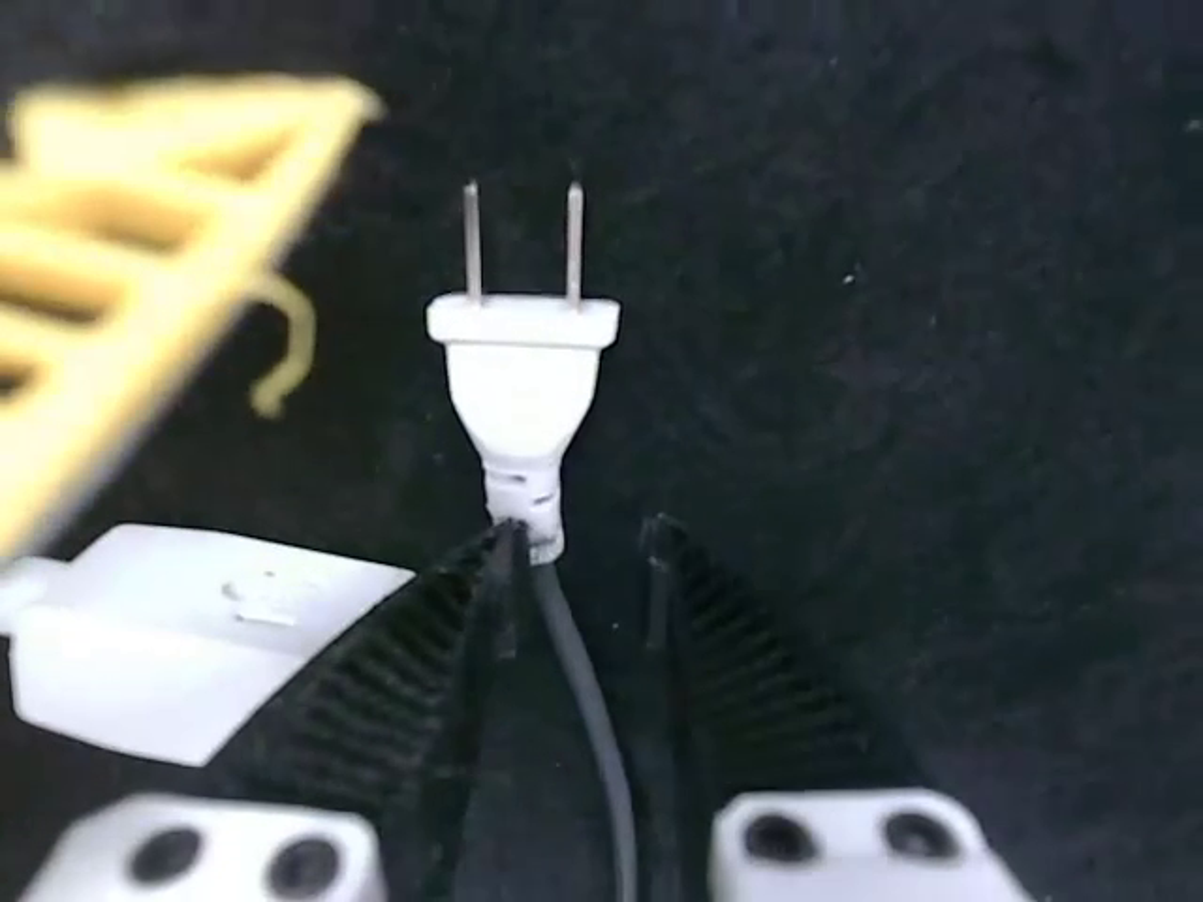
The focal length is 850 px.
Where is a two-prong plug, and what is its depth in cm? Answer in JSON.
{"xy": [523, 357], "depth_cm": 11.0}
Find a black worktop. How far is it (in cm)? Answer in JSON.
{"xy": [905, 282], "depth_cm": 11.3}
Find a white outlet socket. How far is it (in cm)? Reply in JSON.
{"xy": [190, 639], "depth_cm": 10.4}
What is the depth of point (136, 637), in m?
0.10
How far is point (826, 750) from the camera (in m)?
0.09
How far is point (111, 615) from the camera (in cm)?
10.7
